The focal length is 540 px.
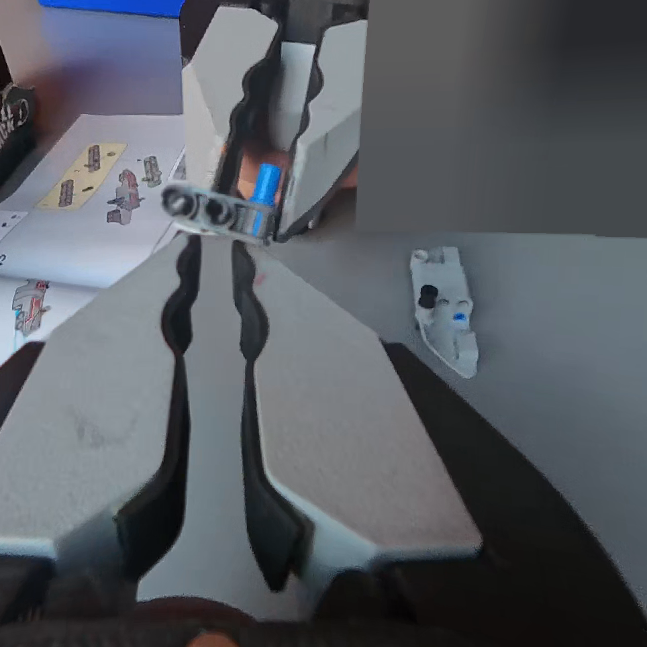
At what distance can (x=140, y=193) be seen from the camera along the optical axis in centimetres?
32.0

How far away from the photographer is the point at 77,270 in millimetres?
264

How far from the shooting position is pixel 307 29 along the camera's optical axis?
20.6cm

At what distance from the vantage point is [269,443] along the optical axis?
0.254ft

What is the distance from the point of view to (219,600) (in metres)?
0.175

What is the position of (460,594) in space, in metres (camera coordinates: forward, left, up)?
(0.065, -0.014, -0.029)

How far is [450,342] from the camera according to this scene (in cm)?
25.1

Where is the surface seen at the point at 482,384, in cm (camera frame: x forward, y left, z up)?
(23.7, -6.1, -2.4)

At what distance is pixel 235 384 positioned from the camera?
23.0cm

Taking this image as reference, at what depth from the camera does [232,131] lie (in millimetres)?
150

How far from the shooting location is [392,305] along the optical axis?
0.869 feet

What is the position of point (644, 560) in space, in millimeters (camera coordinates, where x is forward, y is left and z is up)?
(196, -96, -72)
